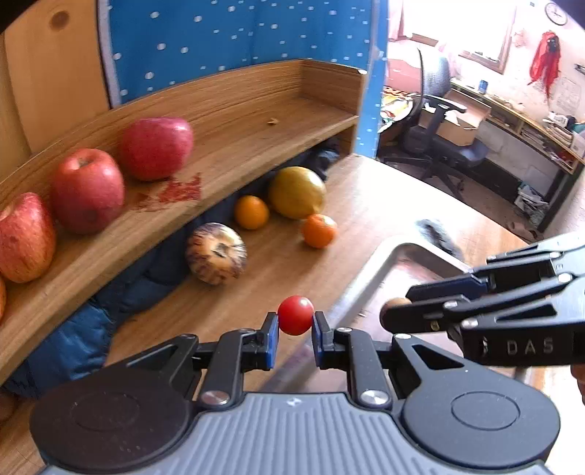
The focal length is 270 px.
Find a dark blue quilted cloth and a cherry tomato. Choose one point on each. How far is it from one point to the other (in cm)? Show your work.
Dark blue quilted cloth: at (74, 352), depth ≈ 14.2 cm
Cherry tomato: at (295, 312), depth ≈ 15.0 cm
Gap in the image plane ≈ 17.0 cm
Depth gap = 15.0 - 14.2 = 0.8 cm
Straight-line distance = √(gap in the image plane² + depth gap²) = √(17.0² + 0.8²) = 17.0 cm
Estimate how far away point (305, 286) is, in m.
0.242
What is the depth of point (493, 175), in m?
1.742
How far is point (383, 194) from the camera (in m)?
0.342
